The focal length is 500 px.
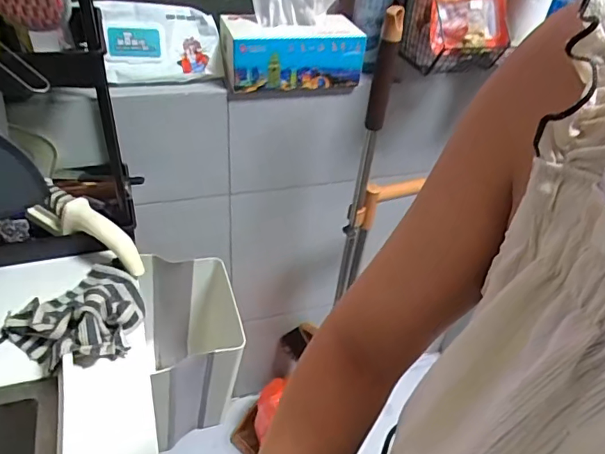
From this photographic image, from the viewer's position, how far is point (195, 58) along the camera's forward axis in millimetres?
836

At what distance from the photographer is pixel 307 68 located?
2.822ft

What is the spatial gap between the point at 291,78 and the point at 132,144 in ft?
0.976

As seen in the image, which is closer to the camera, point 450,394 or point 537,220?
point 537,220

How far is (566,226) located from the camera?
0.711 ft

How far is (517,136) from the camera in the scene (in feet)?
0.983

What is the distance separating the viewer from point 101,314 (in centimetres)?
62.0

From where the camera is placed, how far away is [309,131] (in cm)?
94.3

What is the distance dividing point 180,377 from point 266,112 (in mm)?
449

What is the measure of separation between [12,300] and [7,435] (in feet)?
0.611

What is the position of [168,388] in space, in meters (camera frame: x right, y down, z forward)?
(-0.194, 0.234, 0.723)

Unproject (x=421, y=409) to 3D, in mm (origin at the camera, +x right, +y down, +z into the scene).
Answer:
(69, 107, 290)

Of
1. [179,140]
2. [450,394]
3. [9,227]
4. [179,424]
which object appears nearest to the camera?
[450,394]

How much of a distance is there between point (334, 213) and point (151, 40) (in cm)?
51.1

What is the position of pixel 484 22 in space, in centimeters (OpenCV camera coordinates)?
(28.7, -32.3, 78.9)

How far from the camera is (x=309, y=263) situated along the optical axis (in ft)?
3.855

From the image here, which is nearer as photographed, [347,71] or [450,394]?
[450,394]

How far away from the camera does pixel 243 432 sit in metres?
1.335

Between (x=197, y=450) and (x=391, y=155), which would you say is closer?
(x=391, y=155)

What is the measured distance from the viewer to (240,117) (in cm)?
83.1

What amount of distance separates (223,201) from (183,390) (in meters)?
0.383

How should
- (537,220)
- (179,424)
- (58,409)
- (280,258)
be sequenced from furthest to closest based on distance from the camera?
(280,258), (179,424), (58,409), (537,220)

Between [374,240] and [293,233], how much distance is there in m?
0.210
